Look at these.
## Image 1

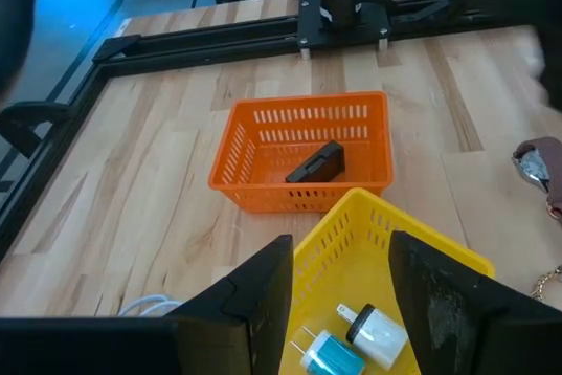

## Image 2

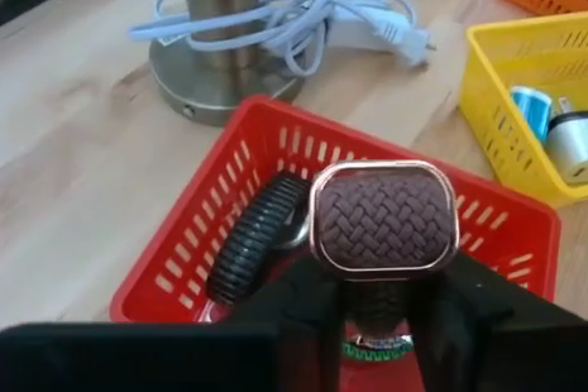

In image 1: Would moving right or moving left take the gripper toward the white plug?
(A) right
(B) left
(A)
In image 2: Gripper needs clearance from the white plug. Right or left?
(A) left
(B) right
(A)
